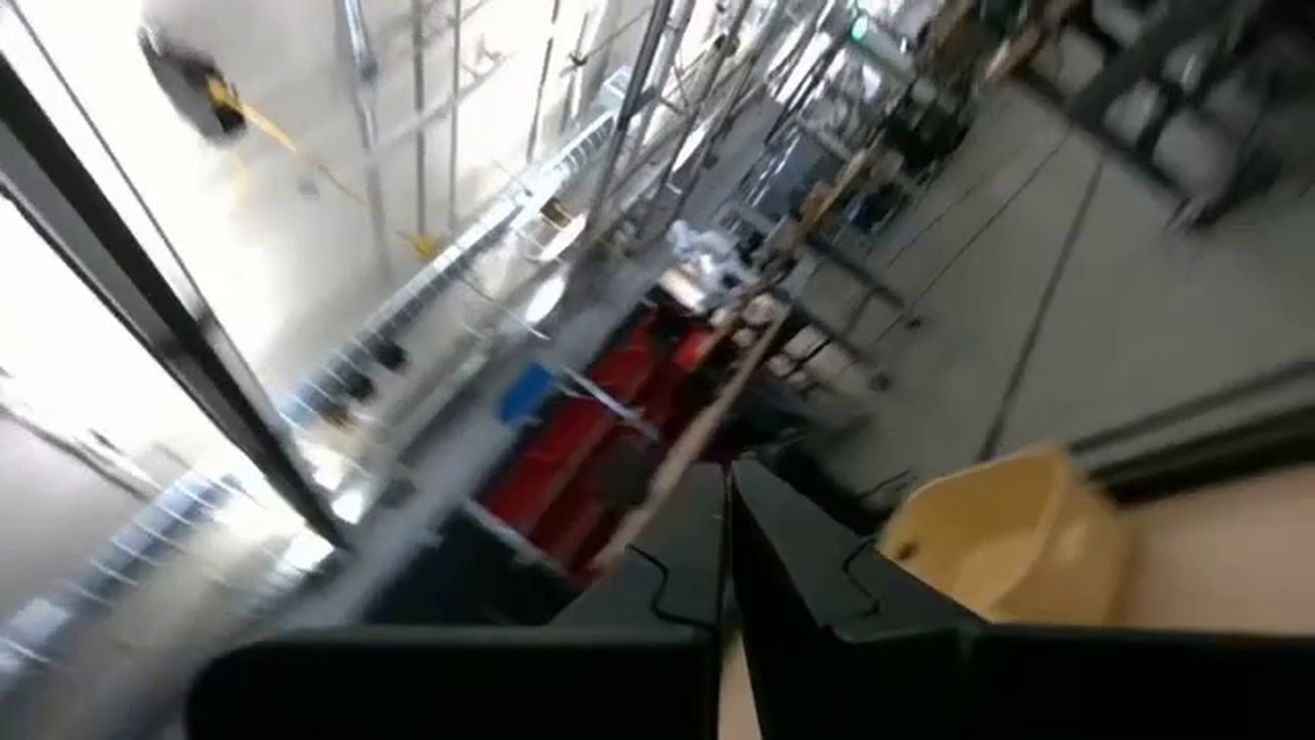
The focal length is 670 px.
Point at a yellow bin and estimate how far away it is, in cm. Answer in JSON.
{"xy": [1007, 533], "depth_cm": 44.8}
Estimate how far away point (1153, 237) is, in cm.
230.2
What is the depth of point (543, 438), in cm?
403.7
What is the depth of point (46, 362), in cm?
237.9
